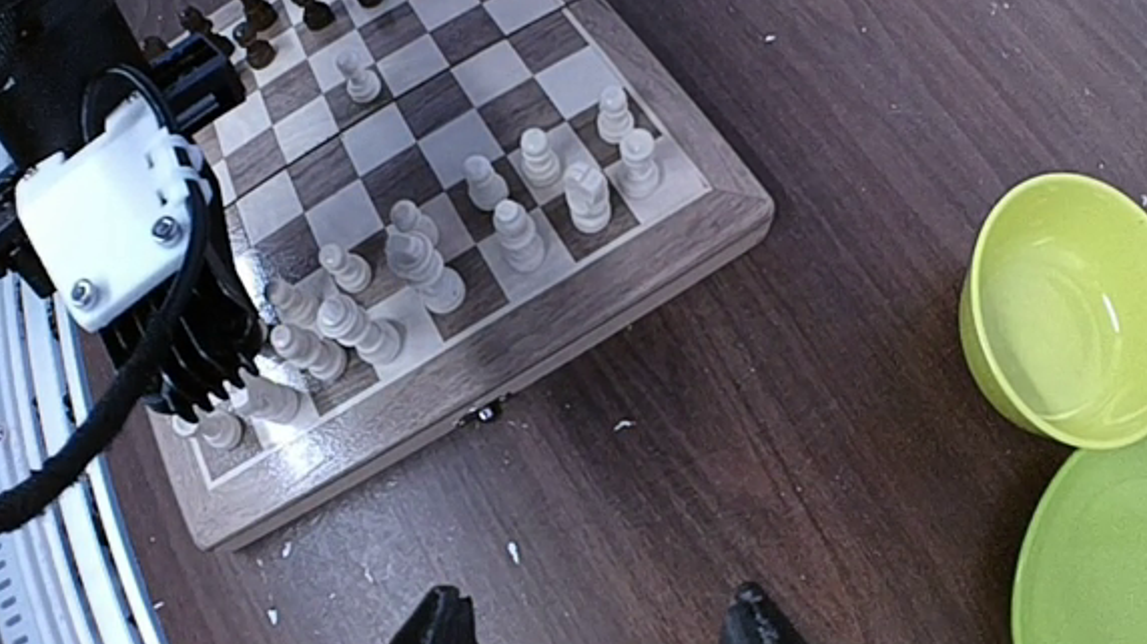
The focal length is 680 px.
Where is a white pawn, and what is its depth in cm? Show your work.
Pixel: (522, 241)
Edge pixels: (502, 205), (534, 269)
Size in pixels = √((534 - 502)² + (269 - 205)²) = 72 px
True size ≈ 2.9 cm
Distance from the camera = focal length × true size / size in pixels = 680 × 2.9 / 72 = 27.4 cm
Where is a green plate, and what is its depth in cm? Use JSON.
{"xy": [1115, 576], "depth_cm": 21.2}
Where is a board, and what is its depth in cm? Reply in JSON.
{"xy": [490, 47], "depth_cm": 31.6}
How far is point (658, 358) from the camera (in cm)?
27.9
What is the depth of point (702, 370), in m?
0.275
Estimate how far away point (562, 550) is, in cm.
25.4
